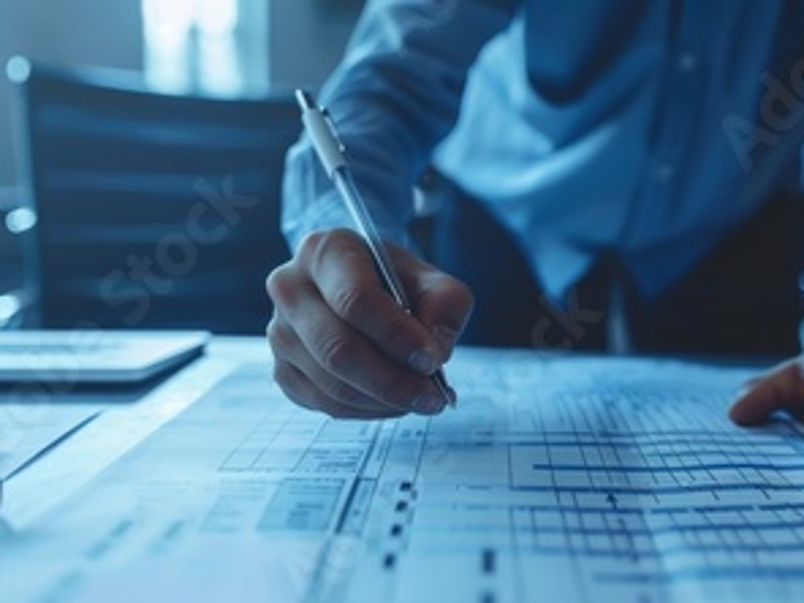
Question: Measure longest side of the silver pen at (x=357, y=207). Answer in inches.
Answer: 6.3 inches

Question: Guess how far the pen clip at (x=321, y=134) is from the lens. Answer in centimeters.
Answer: 66.4 centimeters

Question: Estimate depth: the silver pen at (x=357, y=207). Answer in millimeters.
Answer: 621 millimeters

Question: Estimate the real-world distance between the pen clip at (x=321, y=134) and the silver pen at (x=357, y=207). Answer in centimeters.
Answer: 6.0 centimeters

